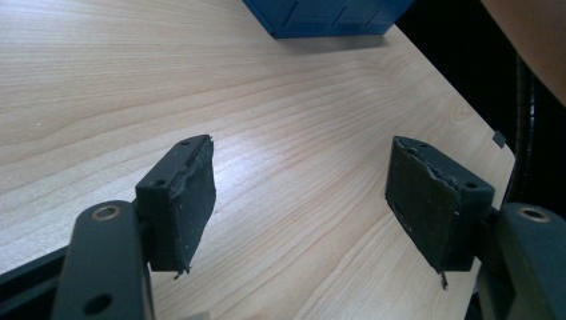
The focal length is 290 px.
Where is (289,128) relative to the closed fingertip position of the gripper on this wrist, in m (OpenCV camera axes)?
(0.000, -0.019, 0.111)

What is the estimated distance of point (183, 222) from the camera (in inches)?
3.07

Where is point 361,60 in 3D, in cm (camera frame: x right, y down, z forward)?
(9.5, -12.2, 35.3)

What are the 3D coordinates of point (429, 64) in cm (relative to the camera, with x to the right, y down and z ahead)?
(24.1, -15.8, 47.6)

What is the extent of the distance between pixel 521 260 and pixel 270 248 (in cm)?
11.9

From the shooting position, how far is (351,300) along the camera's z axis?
16.6 centimetres

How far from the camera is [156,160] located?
154 millimetres

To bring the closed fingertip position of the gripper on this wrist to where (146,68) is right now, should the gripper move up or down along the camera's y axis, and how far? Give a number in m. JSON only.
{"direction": "up", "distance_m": 0.054}

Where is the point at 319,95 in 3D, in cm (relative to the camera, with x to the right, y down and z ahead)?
(3.3, -5.9, 26.5)

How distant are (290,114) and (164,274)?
0.146 m

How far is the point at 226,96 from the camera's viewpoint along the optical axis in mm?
205

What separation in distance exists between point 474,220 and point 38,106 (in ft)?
0.604

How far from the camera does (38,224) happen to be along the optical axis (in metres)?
0.114

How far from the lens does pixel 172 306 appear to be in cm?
12.2

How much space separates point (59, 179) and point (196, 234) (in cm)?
8.2

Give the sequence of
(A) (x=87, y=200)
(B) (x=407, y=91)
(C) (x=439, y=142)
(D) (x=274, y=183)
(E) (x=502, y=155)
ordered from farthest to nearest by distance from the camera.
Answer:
1. (E) (x=502, y=155)
2. (B) (x=407, y=91)
3. (C) (x=439, y=142)
4. (D) (x=274, y=183)
5. (A) (x=87, y=200)

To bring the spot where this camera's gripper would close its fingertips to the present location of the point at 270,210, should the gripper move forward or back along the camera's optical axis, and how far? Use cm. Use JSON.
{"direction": "forward", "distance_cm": 6.4}

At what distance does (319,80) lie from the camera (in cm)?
28.0

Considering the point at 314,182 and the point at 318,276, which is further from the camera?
the point at 314,182

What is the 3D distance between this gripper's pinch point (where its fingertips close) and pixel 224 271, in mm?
75

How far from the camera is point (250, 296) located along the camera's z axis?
5.50 inches

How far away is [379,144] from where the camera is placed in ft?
0.888

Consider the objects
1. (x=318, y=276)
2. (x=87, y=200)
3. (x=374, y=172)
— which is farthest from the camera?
(x=374, y=172)

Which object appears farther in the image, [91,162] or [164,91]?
[164,91]

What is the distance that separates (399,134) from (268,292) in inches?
8.75

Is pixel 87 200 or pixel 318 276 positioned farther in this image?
pixel 318 276

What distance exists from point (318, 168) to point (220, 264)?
0.101 meters
